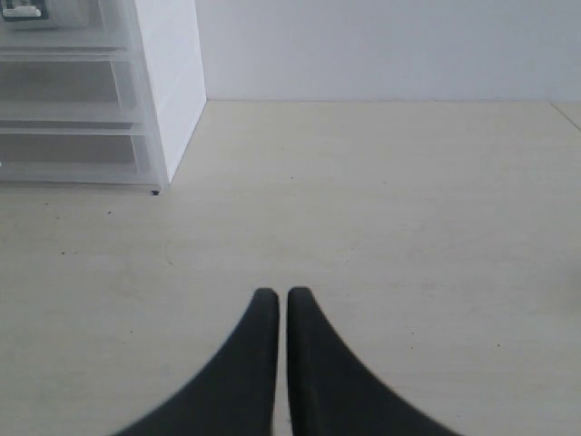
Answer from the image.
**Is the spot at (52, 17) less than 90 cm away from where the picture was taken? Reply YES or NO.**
YES.

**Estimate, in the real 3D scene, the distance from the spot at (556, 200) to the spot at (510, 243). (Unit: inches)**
Roughly 4.0 in.

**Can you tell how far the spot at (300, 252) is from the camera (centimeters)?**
Roughly 40.0 cm.

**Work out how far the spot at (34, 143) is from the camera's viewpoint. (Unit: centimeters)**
Roughly 46.0 cm.

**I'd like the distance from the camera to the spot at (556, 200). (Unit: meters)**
Roughly 0.465 m.

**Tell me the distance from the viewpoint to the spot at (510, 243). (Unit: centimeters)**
Roughly 40.9 cm.

